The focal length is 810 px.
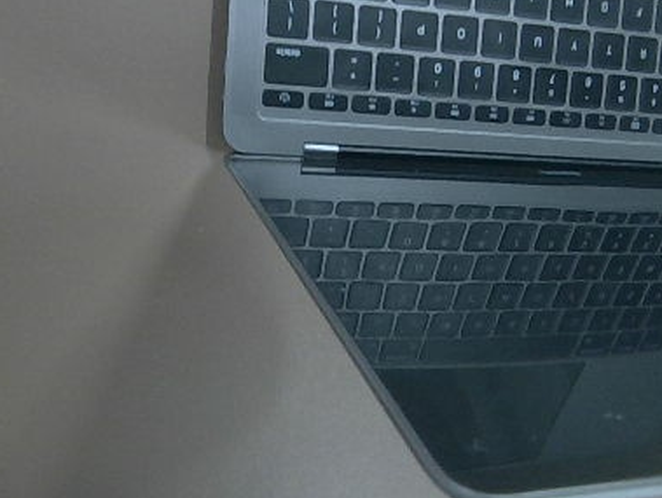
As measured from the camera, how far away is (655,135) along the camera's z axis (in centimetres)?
38.3

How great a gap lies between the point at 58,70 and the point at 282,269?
0.387 ft

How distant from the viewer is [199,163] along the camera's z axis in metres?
0.32

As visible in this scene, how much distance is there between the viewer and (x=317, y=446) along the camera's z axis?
35.9 centimetres

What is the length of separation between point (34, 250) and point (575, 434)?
8.55 inches

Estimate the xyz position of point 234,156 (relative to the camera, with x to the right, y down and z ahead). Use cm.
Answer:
(-3.8, -3.7, 31.8)

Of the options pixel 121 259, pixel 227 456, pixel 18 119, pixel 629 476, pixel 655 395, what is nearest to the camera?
pixel 629 476

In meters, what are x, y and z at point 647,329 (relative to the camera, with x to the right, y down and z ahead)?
(0.082, 0.021, 0.214)

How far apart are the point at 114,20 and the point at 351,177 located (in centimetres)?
10.8

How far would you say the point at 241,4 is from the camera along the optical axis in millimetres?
307

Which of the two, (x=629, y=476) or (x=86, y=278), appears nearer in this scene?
(x=629, y=476)

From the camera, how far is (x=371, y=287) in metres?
0.22

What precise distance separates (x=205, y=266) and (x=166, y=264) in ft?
0.05

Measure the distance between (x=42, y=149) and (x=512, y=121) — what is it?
19.6 centimetres

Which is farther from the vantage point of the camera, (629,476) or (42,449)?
(42,449)

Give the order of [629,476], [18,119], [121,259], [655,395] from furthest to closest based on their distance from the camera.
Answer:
1. [121,259]
2. [18,119]
3. [655,395]
4. [629,476]

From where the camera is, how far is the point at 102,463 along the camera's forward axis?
12.92 inches

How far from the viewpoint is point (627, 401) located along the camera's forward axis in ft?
0.58

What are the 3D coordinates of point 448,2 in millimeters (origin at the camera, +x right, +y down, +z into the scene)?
(49, -103, 335)

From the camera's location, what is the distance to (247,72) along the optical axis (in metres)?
0.31

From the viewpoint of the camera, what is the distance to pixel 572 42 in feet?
1.17

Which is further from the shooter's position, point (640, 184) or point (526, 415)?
point (640, 184)

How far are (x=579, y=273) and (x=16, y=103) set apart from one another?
0.20 meters
